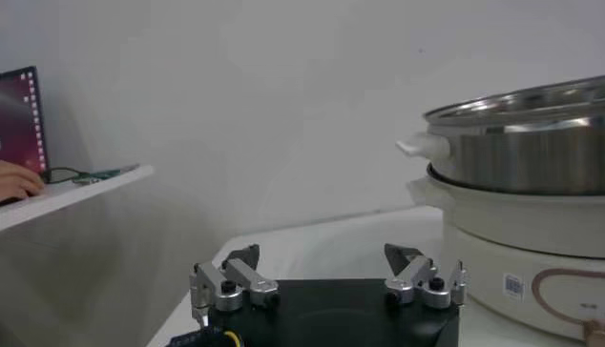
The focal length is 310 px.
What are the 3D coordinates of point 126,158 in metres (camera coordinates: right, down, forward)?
(-0.416, -0.035, 0.743)

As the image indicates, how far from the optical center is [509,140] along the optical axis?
27.1 centimetres

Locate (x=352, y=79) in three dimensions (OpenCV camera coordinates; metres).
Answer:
(0.104, -0.194, 0.650)

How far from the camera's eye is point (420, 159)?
67.4 centimetres

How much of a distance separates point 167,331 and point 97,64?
0.597 metres

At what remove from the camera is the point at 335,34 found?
2.078ft

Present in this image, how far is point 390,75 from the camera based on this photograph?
640mm

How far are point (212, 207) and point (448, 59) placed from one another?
604mm

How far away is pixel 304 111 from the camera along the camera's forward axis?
676 millimetres

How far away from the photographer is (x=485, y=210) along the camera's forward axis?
12.21 inches

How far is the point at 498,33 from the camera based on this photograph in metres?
0.597

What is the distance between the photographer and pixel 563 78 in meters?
0.602

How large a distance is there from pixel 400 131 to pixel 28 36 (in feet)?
2.785

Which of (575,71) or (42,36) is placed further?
(42,36)

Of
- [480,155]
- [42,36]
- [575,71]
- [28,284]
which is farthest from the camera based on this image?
[28,284]

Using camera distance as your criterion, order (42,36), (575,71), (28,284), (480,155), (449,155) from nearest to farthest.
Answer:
1. (480,155)
2. (449,155)
3. (575,71)
4. (42,36)
5. (28,284)

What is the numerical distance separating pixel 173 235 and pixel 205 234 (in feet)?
0.276

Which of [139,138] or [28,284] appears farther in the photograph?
[28,284]

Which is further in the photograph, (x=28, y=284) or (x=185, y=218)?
(x=28, y=284)

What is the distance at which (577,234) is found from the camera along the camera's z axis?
0.257 meters

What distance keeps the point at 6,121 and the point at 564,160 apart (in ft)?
3.221

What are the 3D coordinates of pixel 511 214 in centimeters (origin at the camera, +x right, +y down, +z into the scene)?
(19.7, 3.9, 28.9)

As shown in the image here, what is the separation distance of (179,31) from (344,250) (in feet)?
1.843
